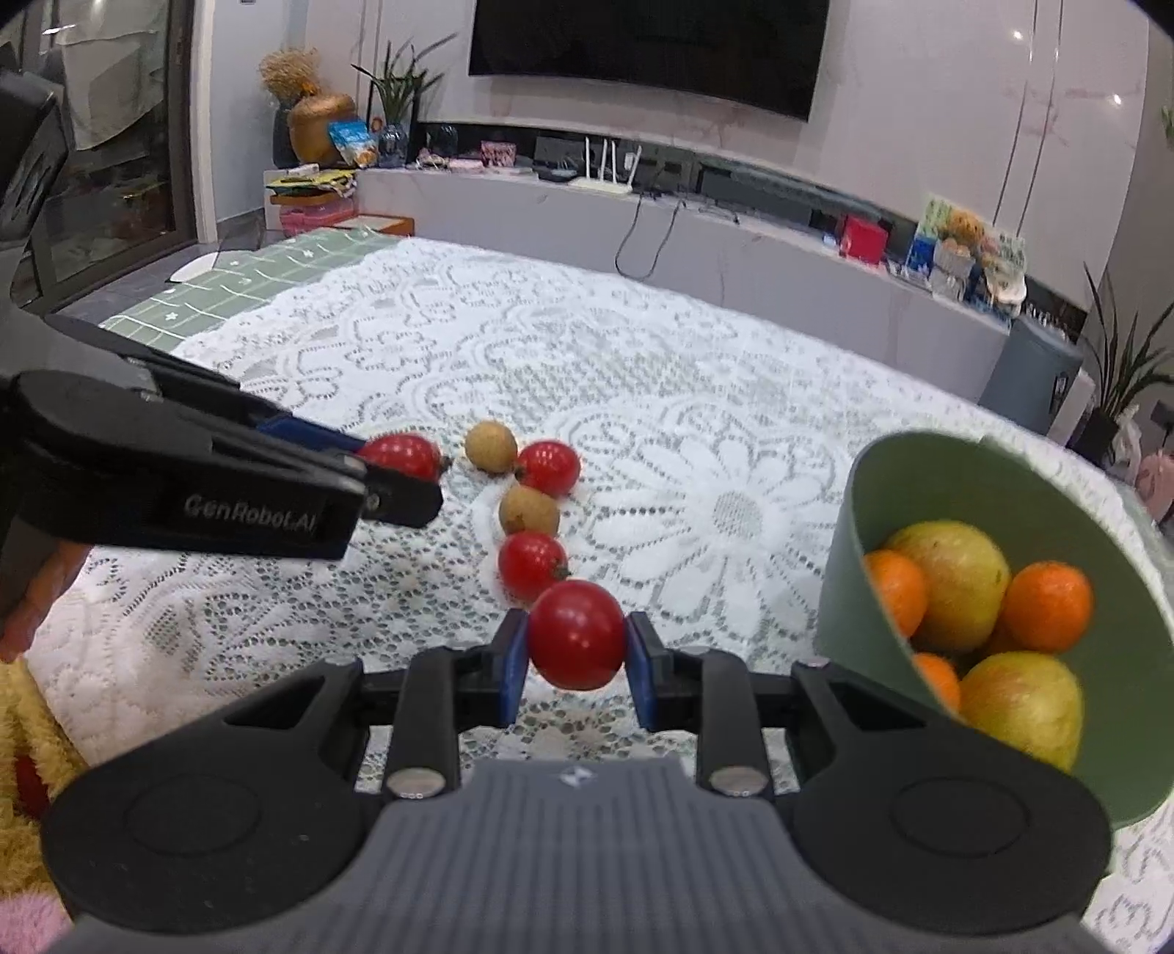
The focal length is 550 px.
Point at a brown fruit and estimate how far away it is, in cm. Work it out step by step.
Position in the image: (523, 508)
Edges: (499, 508), (558, 511)
Apparent span = sqrt((558 - 499)^2 + (511 - 508)^2) = 59 px
Actual span: about 2.6 cm
Distance = focal length * actual span / apparent span = 550 * 2.6 / 59 = 24.2 cm
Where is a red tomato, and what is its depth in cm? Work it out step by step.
Position in the image: (577, 641)
Edges: (576, 580), (576, 690)
Apparent span = 690 - 580 = 110 px
Actual span: about 2.9 cm
Distance = focal length * actual span / apparent span = 550 * 2.9 / 110 = 14.5 cm
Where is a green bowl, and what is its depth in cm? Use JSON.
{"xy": [907, 478], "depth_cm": 22.1}
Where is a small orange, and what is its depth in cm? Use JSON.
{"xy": [899, 581], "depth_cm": 18.3}
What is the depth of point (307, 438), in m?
0.18
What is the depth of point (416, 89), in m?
1.71
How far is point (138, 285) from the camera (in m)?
1.62
